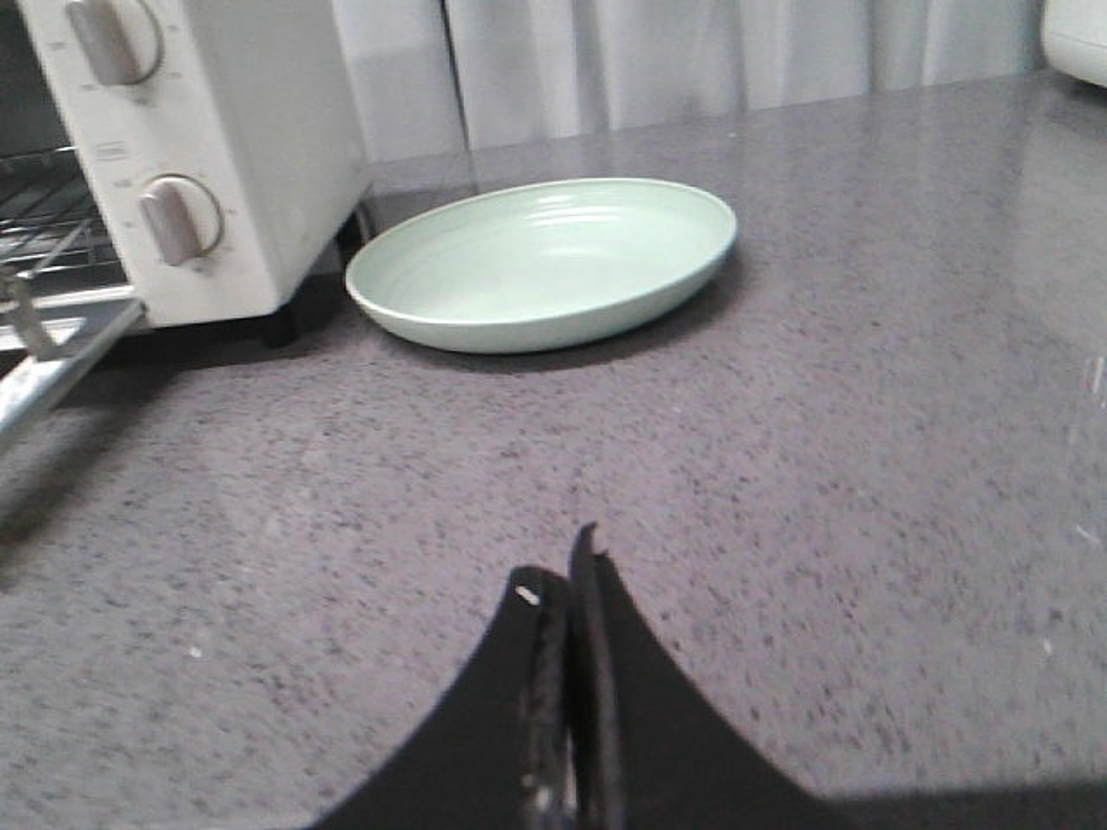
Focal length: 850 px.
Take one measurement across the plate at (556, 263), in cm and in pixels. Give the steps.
Actual span ~ 18.4 cm
Edge pixels: (353, 295), (736, 237)
Apparent span = sqrt((736 - 353)**2 + (295 - 237)**2) = 387 px
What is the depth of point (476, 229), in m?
0.51
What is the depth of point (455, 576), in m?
0.26
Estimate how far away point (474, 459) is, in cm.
31.5
